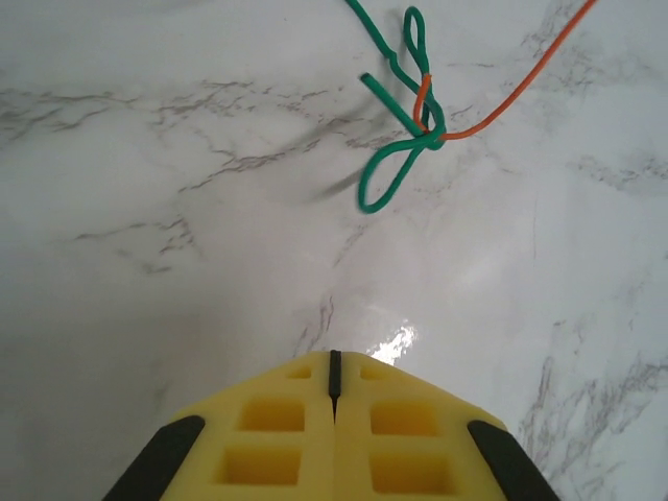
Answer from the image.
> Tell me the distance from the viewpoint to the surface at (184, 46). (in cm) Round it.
The surface at (184, 46) sits about 12 centimetres away.
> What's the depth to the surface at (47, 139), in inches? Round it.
It's 4 inches away.
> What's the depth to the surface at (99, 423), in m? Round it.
I'd say 0.10 metres.
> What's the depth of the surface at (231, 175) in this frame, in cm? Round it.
12 centimetres or so.
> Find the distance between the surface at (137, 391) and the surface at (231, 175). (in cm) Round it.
~6 centimetres
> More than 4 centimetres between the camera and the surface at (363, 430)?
yes
